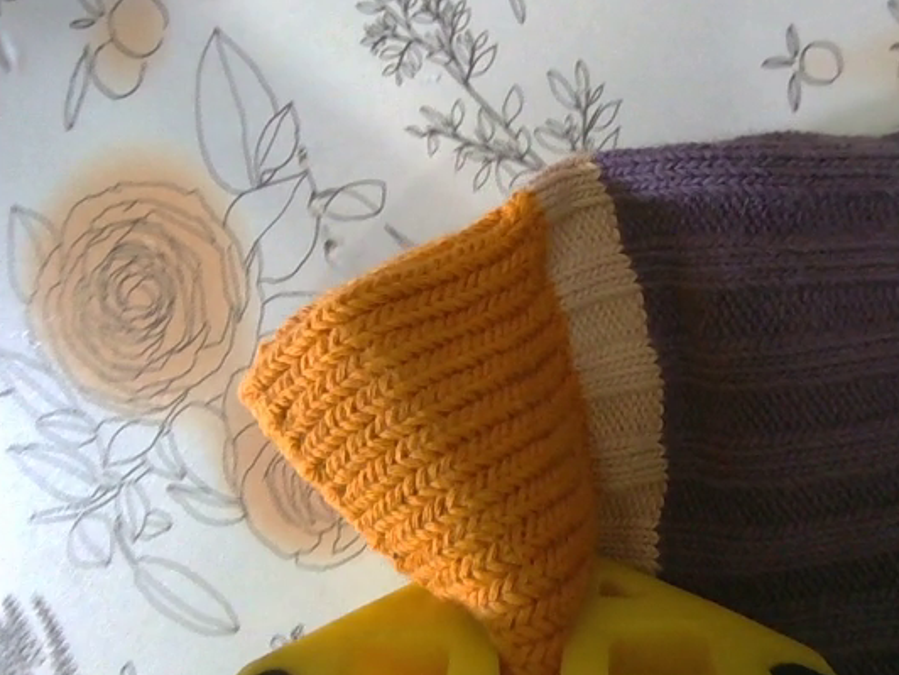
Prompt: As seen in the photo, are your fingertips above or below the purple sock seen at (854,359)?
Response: In the photo, the fingertips are below the purple sock seen at (854,359).

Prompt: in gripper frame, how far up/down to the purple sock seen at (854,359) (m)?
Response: For the arm to point straight at the purple sock seen at (854,359), its up/down shift in the gripper frame is 0.034m up.

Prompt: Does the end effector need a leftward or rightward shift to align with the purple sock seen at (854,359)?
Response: Relative to my fingers, the purple sock seen at (854,359) is on my right.

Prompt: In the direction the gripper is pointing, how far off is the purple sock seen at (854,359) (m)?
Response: Along the gripper's pointing direction, the purple sock seen at (854,359) lies ahead of the fingertips by 0.006m.

